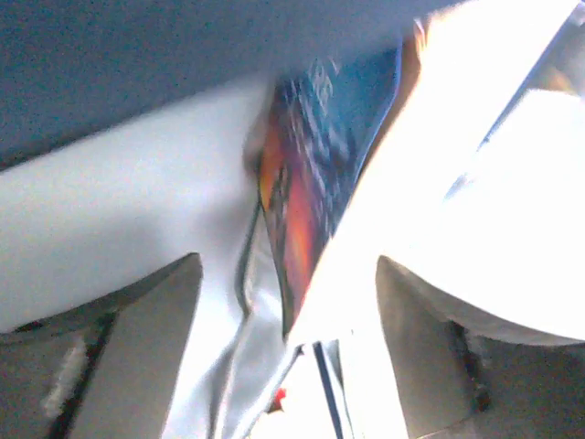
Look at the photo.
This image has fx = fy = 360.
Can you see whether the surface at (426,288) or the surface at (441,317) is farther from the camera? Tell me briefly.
It's the surface at (426,288).
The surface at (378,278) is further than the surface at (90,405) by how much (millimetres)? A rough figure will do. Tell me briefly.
69 mm behind.
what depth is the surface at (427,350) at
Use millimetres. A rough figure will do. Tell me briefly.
Roughly 86 mm from the viewpoint.
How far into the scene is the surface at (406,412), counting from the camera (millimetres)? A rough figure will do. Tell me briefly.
That's 106 mm.
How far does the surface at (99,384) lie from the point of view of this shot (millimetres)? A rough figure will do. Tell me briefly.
Looks like 75 mm.
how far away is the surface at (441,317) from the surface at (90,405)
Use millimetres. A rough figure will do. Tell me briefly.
They're about 77 mm apart.
